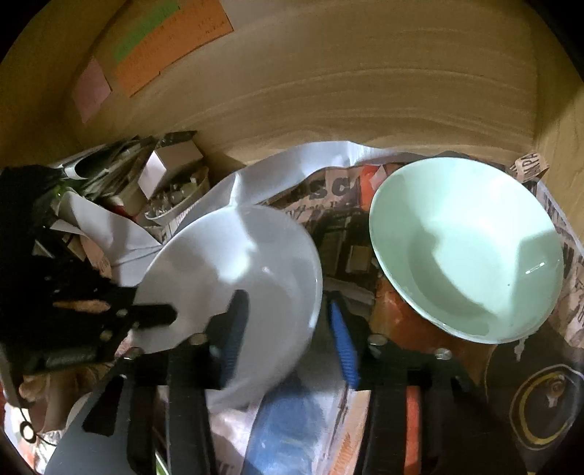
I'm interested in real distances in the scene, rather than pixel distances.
A straight line from the point at (296, 218) to the point at (306, 226) would be 1.9 centimetres long.
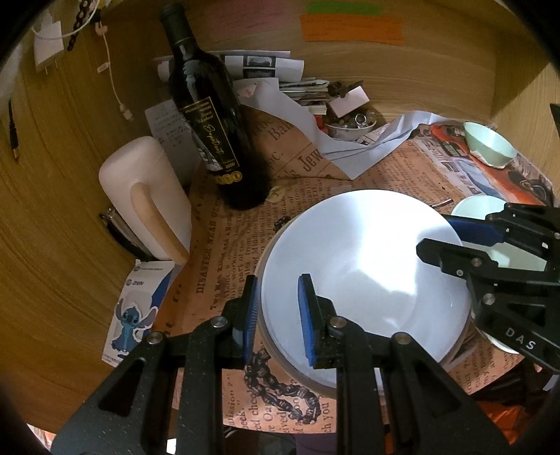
A straight line from the point at (192, 298) to the point at (151, 81) would be 32.1 centimetres long.
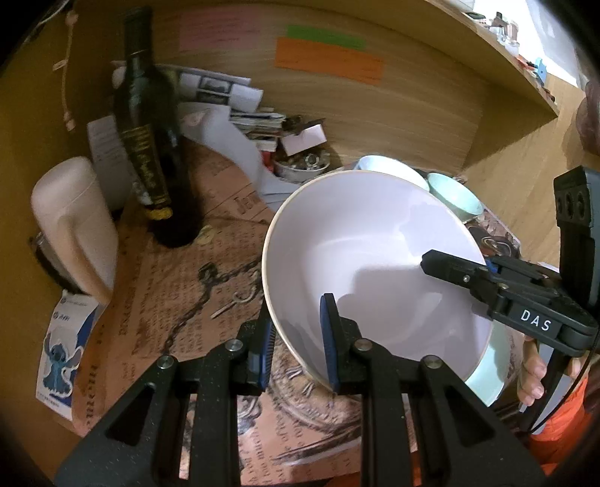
A straight line from the point at (151, 188) to the point at (292, 105) would be 29.8 centimetres long.
